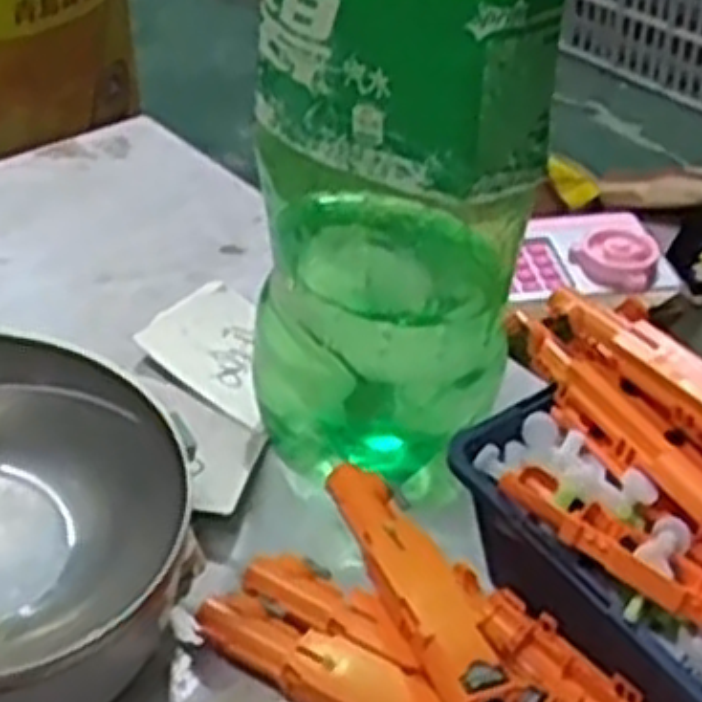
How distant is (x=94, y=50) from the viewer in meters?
1.20

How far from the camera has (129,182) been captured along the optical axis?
0.72 meters

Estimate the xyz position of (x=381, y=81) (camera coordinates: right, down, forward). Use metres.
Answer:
(0.010, -0.088, 0.420)

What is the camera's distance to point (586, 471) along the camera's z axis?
458mm

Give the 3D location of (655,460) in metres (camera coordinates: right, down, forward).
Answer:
(0.107, 0.038, 0.459)

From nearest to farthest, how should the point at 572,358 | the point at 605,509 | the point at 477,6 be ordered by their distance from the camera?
the point at 477,6, the point at 605,509, the point at 572,358

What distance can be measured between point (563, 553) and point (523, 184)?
0.414 ft

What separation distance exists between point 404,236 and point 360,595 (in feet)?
0.53

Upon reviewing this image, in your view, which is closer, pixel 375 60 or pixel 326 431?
pixel 375 60

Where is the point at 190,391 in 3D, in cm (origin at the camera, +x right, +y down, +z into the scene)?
(-7.1, 1.7, 57.2)

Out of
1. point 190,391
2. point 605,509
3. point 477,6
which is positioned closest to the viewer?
point 477,6

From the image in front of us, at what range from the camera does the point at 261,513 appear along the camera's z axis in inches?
20.72

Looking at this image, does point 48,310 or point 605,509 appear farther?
point 48,310

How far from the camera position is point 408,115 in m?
0.42

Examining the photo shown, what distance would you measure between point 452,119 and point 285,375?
0.484ft

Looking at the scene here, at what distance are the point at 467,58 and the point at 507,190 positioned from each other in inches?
2.09

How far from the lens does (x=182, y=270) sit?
2.169 feet

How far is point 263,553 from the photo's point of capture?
0.49m

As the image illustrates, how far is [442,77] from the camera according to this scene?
0.41 metres

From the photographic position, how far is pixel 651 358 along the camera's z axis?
47.0 centimetres

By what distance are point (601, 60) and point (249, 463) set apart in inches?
68.08

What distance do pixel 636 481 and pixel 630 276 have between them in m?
0.34

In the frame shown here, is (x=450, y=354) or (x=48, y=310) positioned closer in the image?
(x=450, y=354)
